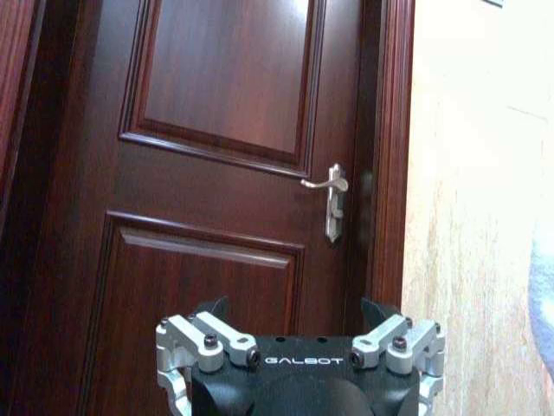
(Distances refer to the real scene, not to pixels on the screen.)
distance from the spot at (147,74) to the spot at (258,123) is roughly 0.266 metres
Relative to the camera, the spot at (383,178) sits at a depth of 0.622 metres.
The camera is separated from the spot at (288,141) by 0.701 metres.
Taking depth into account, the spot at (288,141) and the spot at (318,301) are 0.303 metres apart.
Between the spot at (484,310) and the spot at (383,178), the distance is 0.349 metres.
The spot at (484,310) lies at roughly 0.661 metres from the camera.
